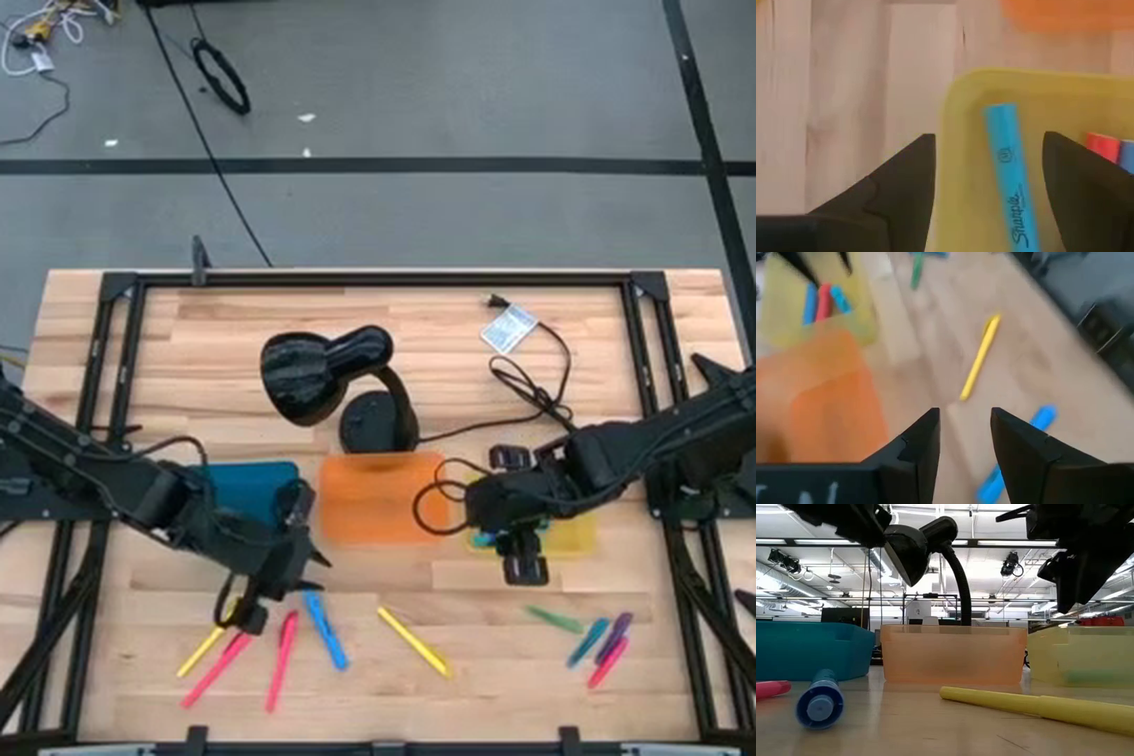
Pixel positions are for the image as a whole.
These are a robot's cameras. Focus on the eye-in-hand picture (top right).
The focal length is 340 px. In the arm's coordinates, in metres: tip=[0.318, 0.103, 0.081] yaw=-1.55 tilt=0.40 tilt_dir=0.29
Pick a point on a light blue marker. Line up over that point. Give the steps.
Light blue marker: pixel (1006, 182)
Spot straight below the gripper: (994, 129)
Error right in the picture: about 0.006 m
Error up in the picture: about -0.027 m
Picture right, in the arm's axes = (cos(yaw), sin(yaw)) = (cos(-1.55), sin(-1.55)) = (0.021, -1.000)
Picture up, in the arm's axes = (-sin(yaw), cos(yaw)) = (1.000, 0.021)
Move = error right * picture right + error up * picture up = 0.006 * (0.021, -1.000) + (-0.027) * (1.000, 0.021) = (-0.027, -0.007) m
Target = tip + move = (0.318, 0.103) + (-0.027, -0.007) = (0.291, 0.096) m
Length of the move = sqrt((-0.027)^2 + (-0.007)^2) = 0.028 m
Lined up to begin with (within 0.02 m)? 0.028 >= 0.02, so no
